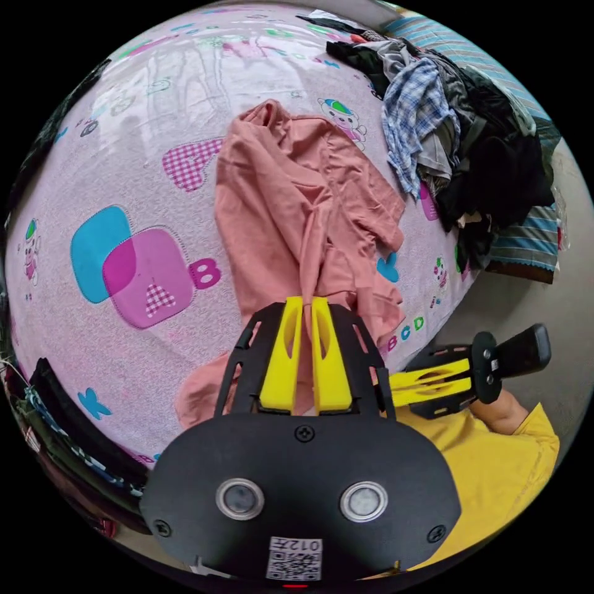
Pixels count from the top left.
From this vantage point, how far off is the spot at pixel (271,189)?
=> 20.9 centimetres
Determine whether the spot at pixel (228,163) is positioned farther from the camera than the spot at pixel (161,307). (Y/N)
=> N
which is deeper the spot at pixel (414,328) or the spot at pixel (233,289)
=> The spot at pixel (414,328)
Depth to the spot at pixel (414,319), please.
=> 51.6 centimetres
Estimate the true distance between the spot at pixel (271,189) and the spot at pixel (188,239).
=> 14.7 centimetres
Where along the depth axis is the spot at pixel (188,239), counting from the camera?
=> 22.8 centimetres
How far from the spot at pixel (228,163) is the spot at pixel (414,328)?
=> 67.6 centimetres
